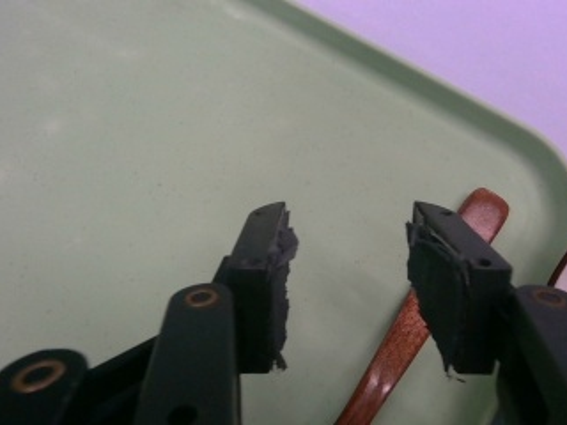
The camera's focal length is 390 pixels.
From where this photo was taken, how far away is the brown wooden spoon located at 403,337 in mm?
129 mm
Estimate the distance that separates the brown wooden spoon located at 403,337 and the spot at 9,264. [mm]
150 mm
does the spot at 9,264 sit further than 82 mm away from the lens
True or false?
true
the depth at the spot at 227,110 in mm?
175 mm
